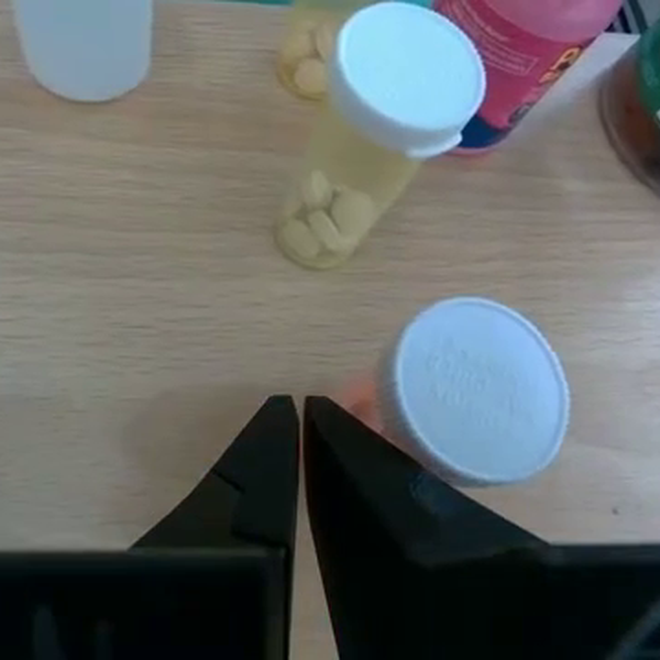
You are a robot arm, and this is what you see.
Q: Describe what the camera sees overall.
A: Several bottles and containers stand on a light wood-grain surface, seen from above. Some have white caps, one is pink, and a translucent whitish container is partly in view at the top left. Black gripper jaws reach in from the bottom edge.
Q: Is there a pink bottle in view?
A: Yes, a pink bottle is partly visible near the top right.
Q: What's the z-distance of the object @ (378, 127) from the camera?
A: around 9.6 centimetres
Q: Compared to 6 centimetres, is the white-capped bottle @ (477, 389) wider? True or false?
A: false
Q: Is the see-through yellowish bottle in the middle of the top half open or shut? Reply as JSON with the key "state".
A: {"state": "shut"}
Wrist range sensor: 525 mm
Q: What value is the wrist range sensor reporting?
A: 525 mm
